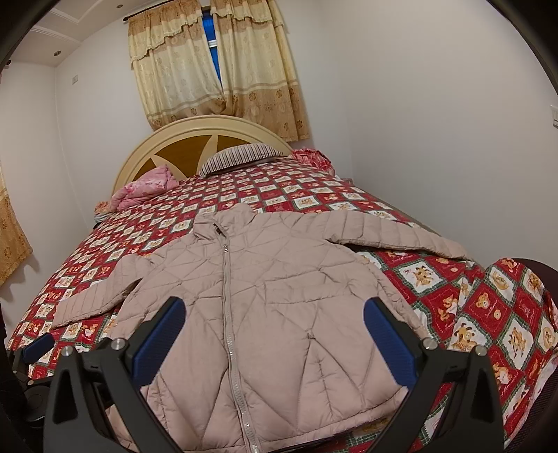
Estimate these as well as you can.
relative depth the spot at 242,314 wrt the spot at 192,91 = -120 centimetres
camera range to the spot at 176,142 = 165 centimetres
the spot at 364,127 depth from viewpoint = 161 centimetres
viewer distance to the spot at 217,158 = 152 centimetres
